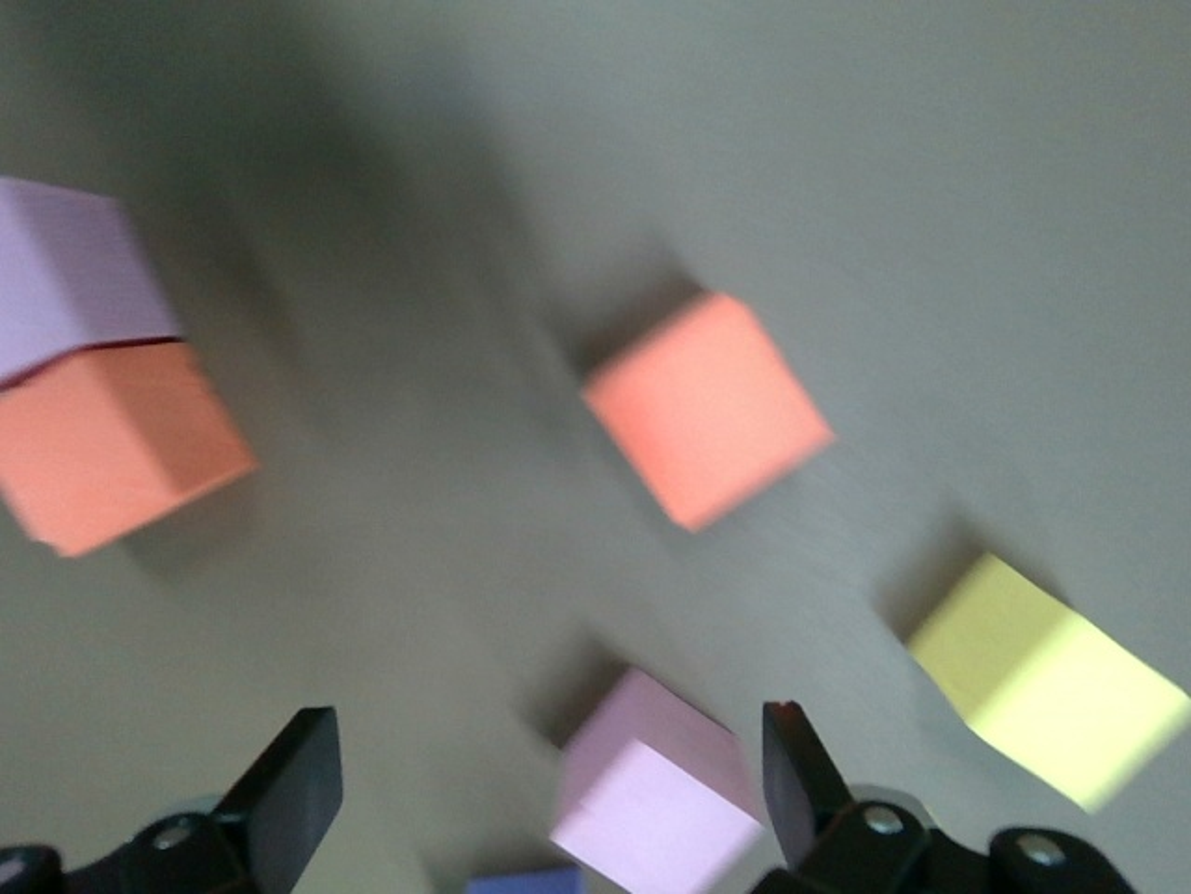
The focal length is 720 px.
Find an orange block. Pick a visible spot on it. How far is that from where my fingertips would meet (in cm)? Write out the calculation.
Where the fingertips would meet: pixel (552, 712), depth ~ 16.4 cm
Orange block: pixel (704, 408), depth ~ 25.0 cm
Ahead = object depth - fingertip depth = 25.0 - 16.4 = 8.6 cm
Right of the fingertips ~ 4.7 cm
Down from the fingertips ~ -7.4 cm
Distance = sqrt(ahead**2 + right**2 + down**2) = sqrt(8.6**2 + 4.7**2 + (-7.4)**2) = 12.3 cm
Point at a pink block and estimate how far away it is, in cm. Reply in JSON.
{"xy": [659, 811], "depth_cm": 28.8}
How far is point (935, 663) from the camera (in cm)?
31.6
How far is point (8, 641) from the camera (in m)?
0.34
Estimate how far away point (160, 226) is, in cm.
30.0
